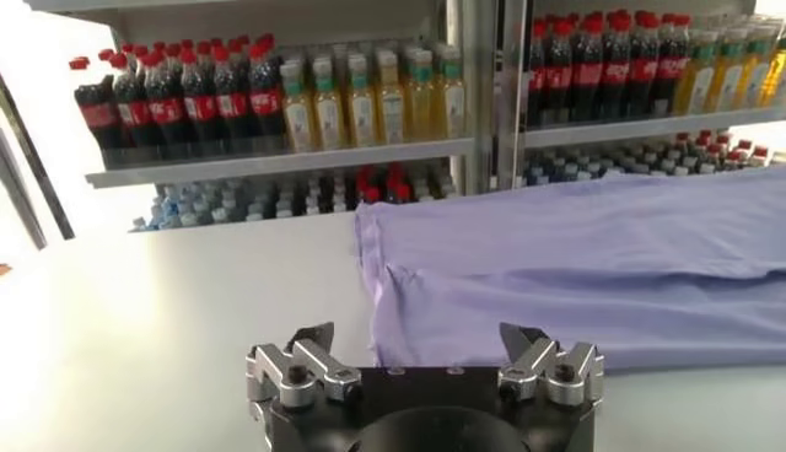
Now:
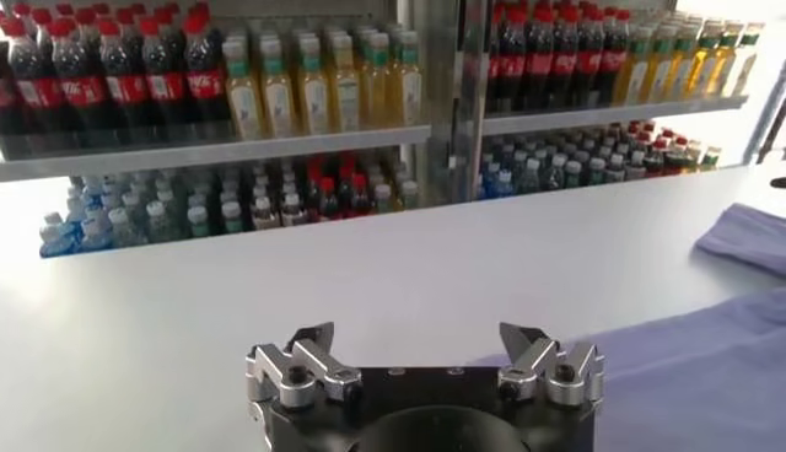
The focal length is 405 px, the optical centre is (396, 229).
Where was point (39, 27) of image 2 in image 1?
[138, 60]
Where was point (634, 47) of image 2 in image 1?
[696, 52]
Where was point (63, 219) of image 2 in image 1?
[146, 222]
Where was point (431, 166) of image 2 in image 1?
[480, 178]
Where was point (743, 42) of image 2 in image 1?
out of view
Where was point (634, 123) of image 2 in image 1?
[705, 135]
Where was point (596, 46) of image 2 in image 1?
[651, 53]
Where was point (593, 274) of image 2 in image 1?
[596, 263]
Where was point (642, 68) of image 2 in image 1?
[708, 74]
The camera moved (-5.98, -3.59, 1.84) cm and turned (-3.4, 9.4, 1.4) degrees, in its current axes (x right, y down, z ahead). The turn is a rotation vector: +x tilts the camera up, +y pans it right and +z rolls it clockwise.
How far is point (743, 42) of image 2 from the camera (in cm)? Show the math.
Match in image 1: out of view, so can't triangulate
Estimated depth ~ 111.7 cm
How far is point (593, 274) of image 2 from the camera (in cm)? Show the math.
Match in image 1: (596, 263)
Lens distortion: small
Corrected for the turn = (596, 263) rotated by (3.4, -9.4, -1.4) degrees = (519, 234)
Shift in x = 519 - 593 = -74 px
Pixels from centre = 519 - 396 = 123 px
Depth = (focal length * move right - pixels from centre * move ahead) / shift = (405 * (-5.98) - 123 * 1.84) / (-74) = (-2421.9 - 226.32) / (-74) = -2648.22 / (-74) = 35.8 cm
